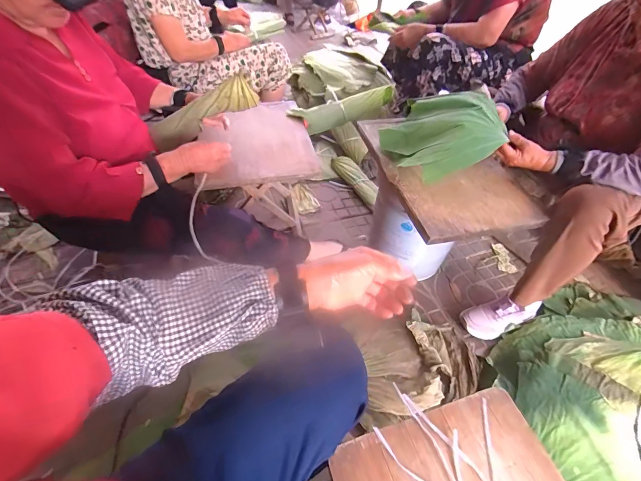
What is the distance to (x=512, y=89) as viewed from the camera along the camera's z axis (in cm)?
93.3

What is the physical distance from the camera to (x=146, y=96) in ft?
3.123

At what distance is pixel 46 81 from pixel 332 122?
28.79 inches

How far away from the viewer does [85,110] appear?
64.9 cm

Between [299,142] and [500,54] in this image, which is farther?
[500,54]

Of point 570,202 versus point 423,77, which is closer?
point 570,202

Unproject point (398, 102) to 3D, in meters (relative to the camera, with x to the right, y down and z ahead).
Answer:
(0.332, -0.587, 1.392)

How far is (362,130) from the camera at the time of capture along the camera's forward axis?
0.961 meters

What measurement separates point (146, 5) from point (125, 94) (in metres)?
0.467

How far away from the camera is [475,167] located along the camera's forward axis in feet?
2.824

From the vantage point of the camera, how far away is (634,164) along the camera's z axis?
67.1 centimetres

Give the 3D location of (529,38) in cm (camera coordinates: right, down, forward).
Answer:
(82.0, -79.5, 128.4)

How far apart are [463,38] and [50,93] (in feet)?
4.369

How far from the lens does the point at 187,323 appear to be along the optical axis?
1.094 feet

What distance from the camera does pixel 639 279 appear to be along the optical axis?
3.556 ft

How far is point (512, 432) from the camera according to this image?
1.730ft

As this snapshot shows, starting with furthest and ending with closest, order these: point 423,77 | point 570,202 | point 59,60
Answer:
1. point 423,77
2. point 570,202
3. point 59,60

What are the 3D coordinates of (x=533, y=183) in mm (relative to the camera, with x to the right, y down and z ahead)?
(833, -224, 1278)

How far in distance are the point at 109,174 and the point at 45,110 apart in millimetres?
135

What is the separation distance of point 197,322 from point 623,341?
1052mm

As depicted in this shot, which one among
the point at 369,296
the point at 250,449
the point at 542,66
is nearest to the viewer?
the point at 250,449

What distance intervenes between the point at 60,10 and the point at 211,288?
56.6 cm
